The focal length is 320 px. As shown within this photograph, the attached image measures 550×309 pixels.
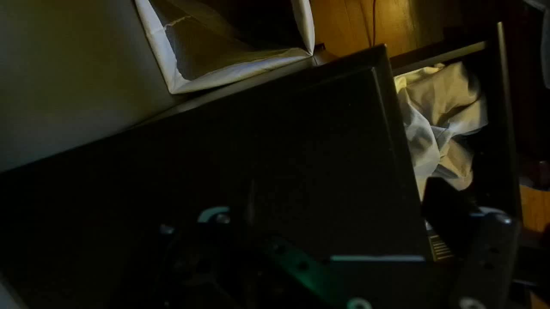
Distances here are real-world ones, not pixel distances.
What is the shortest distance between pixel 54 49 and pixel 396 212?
769 millimetres

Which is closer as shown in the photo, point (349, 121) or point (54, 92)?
point (349, 121)

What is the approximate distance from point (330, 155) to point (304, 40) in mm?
671

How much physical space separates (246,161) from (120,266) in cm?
22.4

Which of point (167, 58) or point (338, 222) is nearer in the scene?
point (338, 222)

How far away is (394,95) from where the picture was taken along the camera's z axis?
0.909 feet

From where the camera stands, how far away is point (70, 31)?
0.732 m

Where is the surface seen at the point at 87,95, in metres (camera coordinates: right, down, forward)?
(-0.440, -0.141, 0.735)

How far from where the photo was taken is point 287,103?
0.289 metres

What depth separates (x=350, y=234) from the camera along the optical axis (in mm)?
336

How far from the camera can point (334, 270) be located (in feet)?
0.269

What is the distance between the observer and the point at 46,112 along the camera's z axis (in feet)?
2.134

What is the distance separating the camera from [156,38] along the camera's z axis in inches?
36.59

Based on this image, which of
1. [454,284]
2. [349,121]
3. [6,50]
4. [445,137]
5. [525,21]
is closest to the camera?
[454,284]

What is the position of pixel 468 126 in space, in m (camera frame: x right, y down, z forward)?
(0.335, -0.052, 0.551)

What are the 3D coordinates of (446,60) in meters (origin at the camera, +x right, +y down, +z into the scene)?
(0.295, -0.166, 0.548)

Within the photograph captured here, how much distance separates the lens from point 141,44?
2.992ft

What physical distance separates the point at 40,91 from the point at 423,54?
754mm

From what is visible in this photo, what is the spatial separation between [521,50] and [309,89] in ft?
3.410

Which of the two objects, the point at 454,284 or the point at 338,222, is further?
the point at 338,222

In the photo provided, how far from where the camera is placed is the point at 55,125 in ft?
2.162

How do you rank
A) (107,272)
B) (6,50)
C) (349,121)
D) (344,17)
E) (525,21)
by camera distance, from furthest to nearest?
(344,17) > (525,21) > (6,50) > (107,272) > (349,121)

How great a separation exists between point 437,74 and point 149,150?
481 mm
